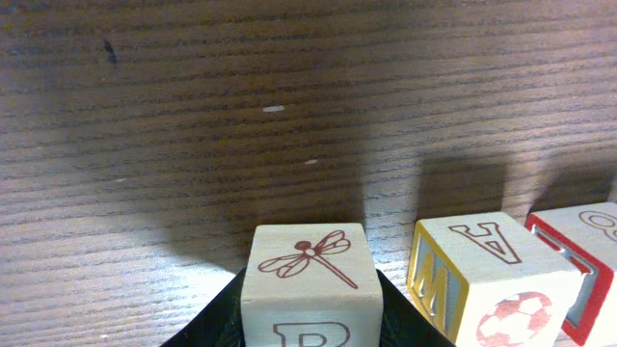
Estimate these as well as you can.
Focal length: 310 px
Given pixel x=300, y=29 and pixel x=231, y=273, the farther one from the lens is pixel x=231, y=273.
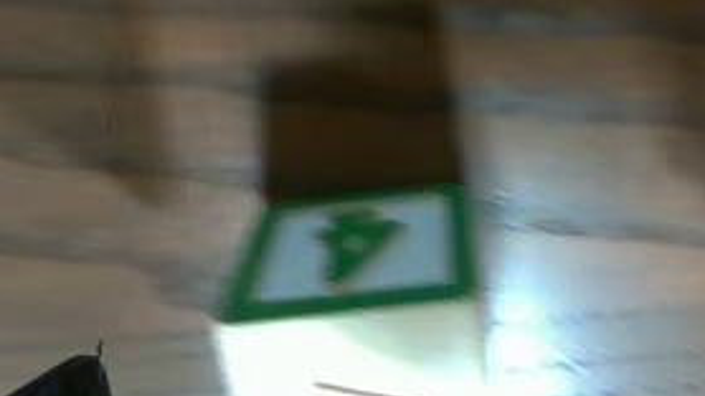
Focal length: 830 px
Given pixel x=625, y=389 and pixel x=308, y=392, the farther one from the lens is pixel x=625, y=389.
